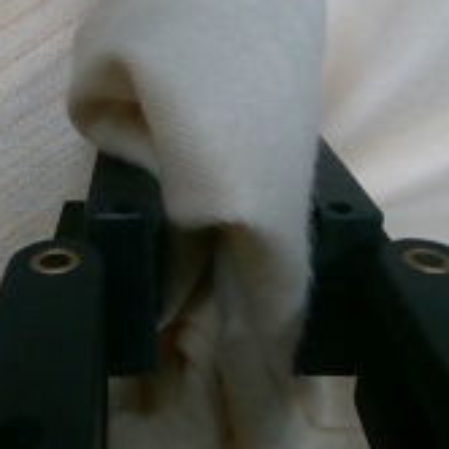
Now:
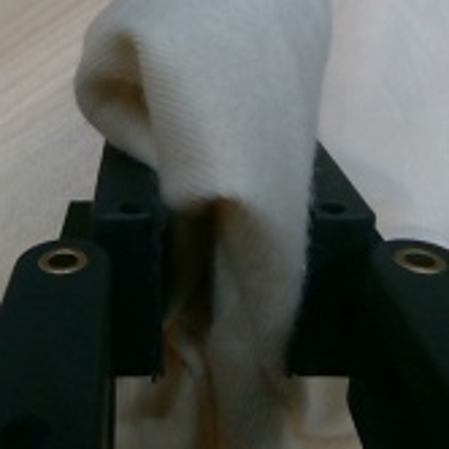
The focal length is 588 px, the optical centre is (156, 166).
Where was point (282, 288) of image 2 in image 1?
moved
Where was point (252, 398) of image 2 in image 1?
moved
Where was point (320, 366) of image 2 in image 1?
on the gripper
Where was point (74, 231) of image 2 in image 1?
on the gripper
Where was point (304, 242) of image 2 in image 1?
moved
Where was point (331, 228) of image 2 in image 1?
on the gripper
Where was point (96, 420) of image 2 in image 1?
on the gripper
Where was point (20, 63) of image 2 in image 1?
out of view
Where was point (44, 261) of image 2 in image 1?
on the gripper
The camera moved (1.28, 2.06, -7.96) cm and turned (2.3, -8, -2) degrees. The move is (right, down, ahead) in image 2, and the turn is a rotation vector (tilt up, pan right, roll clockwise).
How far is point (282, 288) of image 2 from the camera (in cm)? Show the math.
In image 1: it moved, so can't triangulate
Depth by eye: about 8.3 cm
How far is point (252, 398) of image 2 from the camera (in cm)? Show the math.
In image 1: it moved, so can't triangulate
Depth by eye: about 9.2 cm
